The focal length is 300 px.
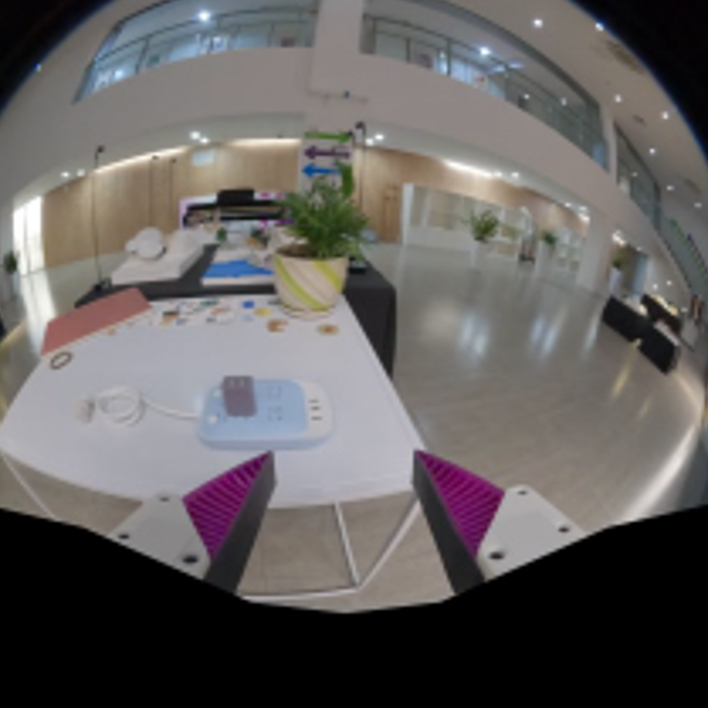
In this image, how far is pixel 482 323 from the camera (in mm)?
2855

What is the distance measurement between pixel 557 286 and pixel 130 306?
22.367ft

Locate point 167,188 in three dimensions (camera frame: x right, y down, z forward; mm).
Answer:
(-3374, -2995, 3921)

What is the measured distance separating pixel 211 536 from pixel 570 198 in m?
7.09

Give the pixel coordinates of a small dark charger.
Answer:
[238, 394]

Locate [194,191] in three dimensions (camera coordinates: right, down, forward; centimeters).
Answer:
(-284.1, -289.8, 413.7)

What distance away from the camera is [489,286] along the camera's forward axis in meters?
4.12

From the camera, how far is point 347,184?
1.982 feet

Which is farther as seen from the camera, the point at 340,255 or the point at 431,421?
the point at 431,421

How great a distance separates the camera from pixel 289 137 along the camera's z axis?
368.1 cm

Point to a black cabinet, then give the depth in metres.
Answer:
(370, 306), 0.998 metres

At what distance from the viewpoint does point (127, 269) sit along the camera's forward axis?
2.883ft

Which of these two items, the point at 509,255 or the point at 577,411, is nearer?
the point at 577,411

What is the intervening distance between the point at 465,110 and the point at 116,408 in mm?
4639

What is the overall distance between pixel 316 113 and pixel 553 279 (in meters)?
6.01

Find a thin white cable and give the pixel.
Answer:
(120, 401)

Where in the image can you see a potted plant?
(320, 232)

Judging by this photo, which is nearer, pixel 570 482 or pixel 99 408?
pixel 99 408

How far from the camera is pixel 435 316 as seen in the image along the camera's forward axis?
2867 millimetres

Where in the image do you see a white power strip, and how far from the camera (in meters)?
(265, 408), 0.371 meters

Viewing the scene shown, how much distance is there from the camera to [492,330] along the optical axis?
9.043 ft

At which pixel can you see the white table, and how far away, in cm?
[171, 448], 31.9 cm

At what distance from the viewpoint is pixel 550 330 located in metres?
2.98
